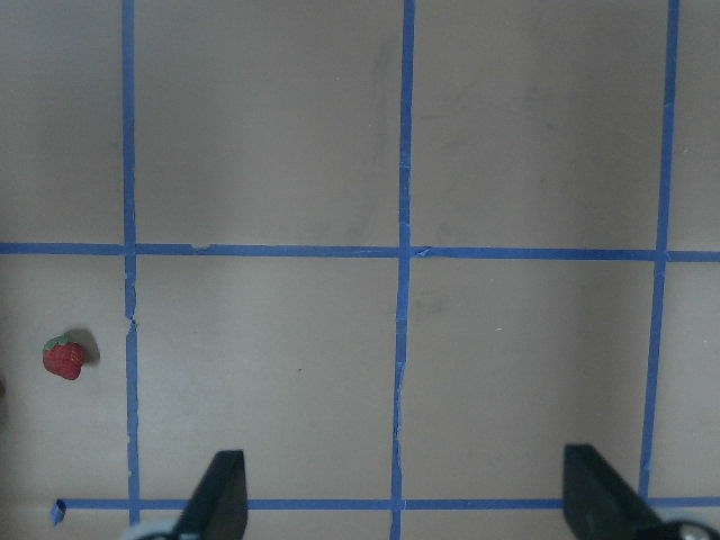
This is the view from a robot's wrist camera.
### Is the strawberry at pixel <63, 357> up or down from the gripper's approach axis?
down

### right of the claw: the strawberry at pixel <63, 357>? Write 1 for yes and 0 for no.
0

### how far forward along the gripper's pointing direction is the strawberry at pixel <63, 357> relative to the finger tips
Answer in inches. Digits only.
10.7

